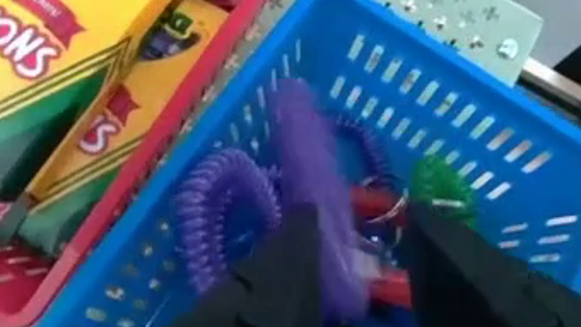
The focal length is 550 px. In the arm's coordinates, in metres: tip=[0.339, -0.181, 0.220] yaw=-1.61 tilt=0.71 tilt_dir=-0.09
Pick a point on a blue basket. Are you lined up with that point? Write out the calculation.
Blue basket: pixel (513, 161)
Where the gripper would land if lowered straight down: (351, 250)
Offset right in the image ~ 0.053 m
Offset up in the image ~ 0.029 m
Image right, in the arm's axes = (cos(yaw), sin(yaw)) = (cos(-1.61), sin(-1.61)) = (-0.039, -0.999)
Image up, in the arm's axes = (-sin(yaw), cos(yaw)) = (0.999, -0.039)
Move = offset right * image right + offset up * image up = 0.053 * (-0.039, -0.999) + 0.029 * (0.999, -0.039) = (0.027, -0.054) m
Goal = tip + move = (0.339, -0.181) + (0.027, -0.054) = (0.366, -0.235) m
Distance to move = sqrt(0.027**2 + (-0.054)**2) = 0.060 m
Lined up (within 0.02 m)? 0.060 >= 0.02, so no
